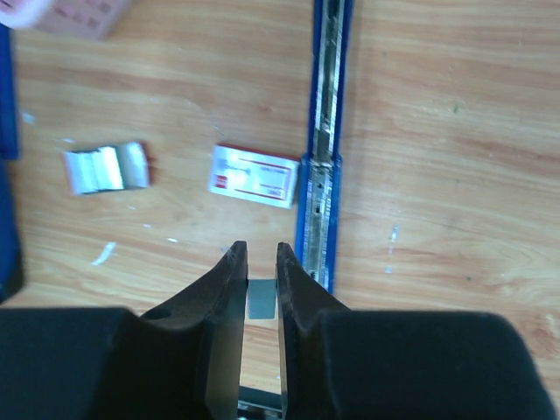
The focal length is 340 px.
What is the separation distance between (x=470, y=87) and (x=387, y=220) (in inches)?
4.54

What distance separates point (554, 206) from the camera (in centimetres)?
25.6

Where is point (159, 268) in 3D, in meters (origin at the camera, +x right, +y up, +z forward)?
(-0.109, -0.056, 0.314)

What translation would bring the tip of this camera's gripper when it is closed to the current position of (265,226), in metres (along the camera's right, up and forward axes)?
(-0.004, 0.004, 0.142)

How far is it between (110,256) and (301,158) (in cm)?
20.1

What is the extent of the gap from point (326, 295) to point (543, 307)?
0.923 ft

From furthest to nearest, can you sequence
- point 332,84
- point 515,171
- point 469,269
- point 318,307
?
point 469,269 > point 515,171 > point 332,84 > point 318,307

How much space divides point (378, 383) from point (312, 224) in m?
0.229

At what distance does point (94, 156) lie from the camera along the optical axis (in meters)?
0.289

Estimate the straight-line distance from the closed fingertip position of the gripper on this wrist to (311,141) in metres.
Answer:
0.123

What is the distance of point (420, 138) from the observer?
0.258 metres

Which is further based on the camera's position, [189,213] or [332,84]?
[189,213]

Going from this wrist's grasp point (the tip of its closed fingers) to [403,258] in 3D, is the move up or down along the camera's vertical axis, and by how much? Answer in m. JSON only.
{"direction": "down", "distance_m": 0.022}

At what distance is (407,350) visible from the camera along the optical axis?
31 millimetres

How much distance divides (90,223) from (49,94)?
117 millimetres

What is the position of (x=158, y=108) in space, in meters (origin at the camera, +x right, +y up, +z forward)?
(-0.098, 0.082, 0.280)

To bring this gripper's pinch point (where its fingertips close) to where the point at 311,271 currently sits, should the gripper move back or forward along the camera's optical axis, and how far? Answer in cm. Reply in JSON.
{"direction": "forward", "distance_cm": 11.7}

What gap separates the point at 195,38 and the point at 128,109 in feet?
0.267

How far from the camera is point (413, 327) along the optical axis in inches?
1.29

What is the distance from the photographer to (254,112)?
0.271m

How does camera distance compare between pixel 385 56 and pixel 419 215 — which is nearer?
pixel 385 56

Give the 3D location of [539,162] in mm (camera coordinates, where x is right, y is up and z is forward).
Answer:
(195, 34, 251)

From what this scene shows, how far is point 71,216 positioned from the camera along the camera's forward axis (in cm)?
31.5

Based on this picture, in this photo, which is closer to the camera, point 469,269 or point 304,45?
point 304,45

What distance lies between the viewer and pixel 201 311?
76mm

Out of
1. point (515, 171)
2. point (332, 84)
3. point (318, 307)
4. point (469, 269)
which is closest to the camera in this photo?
point (318, 307)

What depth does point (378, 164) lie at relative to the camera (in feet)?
0.876
